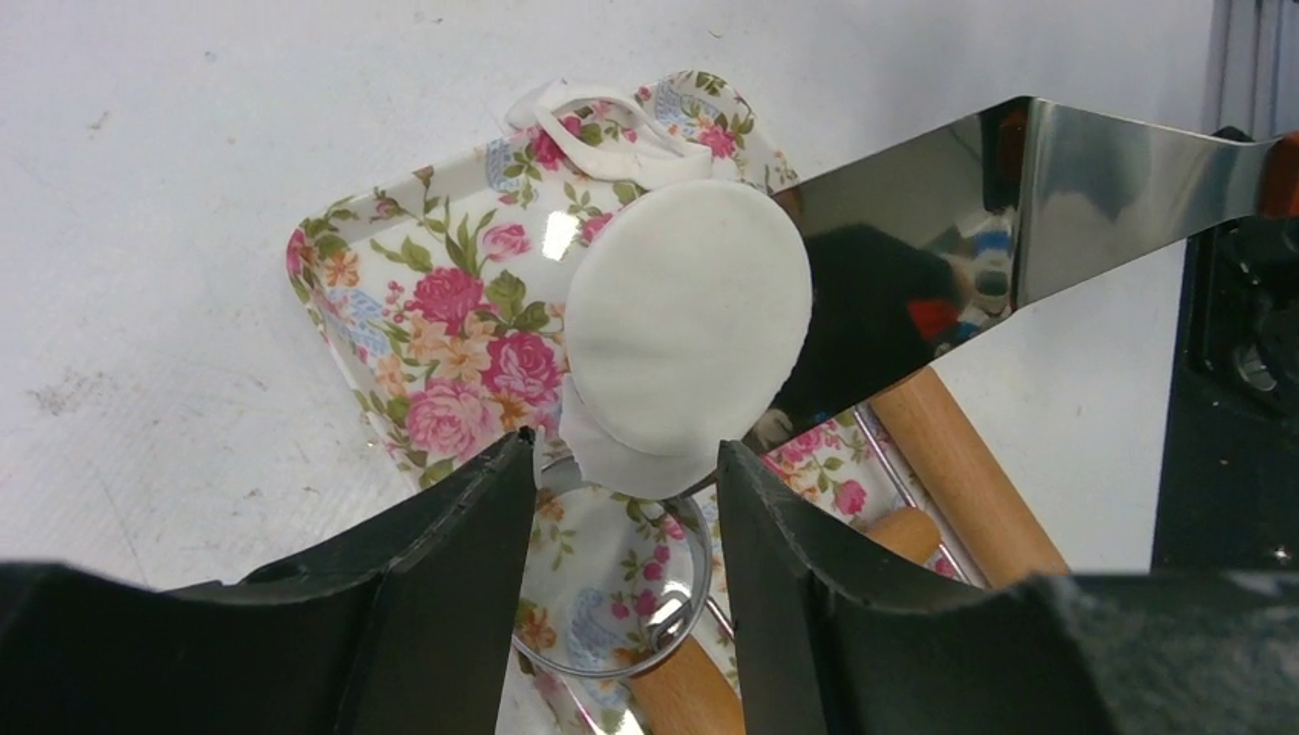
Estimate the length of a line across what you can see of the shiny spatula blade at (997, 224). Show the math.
True span ≈ 5.8 cm
Opposite edges: (952, 123), (1032, 302)
Apparent span = √((1032 − 952)² + (302 − 123)²) = 196 px
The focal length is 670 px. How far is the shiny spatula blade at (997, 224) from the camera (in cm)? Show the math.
Depth = focal length × true span ÷ apparent span = 670 × 5.8 ÷ 196 = 19.8 cm
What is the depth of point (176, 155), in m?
0.246
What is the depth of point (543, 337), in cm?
26.5
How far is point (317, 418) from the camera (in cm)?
23.5
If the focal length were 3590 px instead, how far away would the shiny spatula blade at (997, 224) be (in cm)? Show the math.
Depth = focal length × true span ÷ apparent span = 3590 × 5.8 ÷ 196 = 106.2 cm
